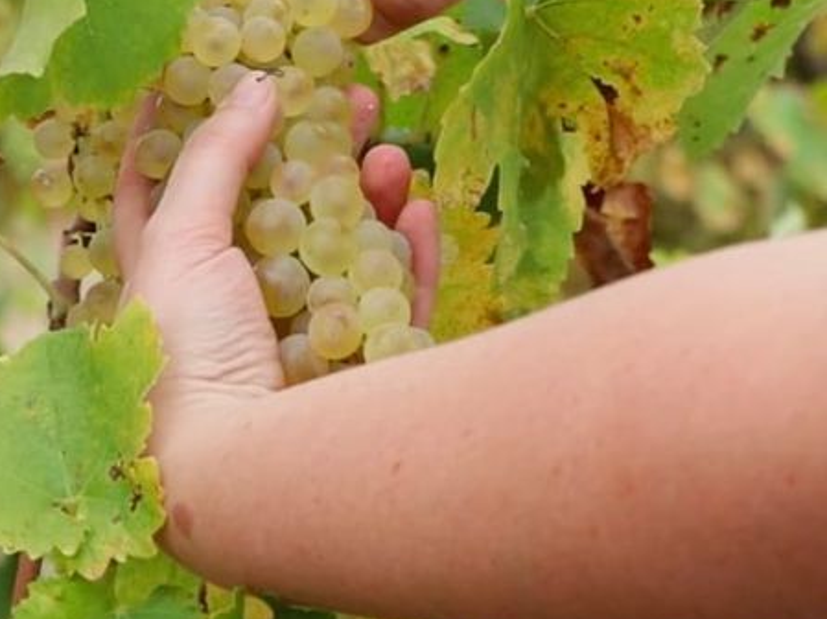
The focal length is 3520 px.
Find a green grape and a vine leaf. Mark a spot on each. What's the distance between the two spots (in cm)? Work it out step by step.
Green grape: pixel (282, 284), depth ≈ 107.4 cm
Vine leaf: pixel (566, 98), depth ≈ 115.1 cm
Gap across the image ≈ 11.1 cm
Depth gap = 115.1 − 107.4 = 7.7 cm
Total distance = √(gap across the image² + depth gap²) = √(11.1² + 7.7²) = 13.5 cm
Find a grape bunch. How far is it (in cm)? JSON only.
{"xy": [284, 188], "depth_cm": 108.8}
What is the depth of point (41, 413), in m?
1.064
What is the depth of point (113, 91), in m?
1.092
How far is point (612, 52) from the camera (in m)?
1.134
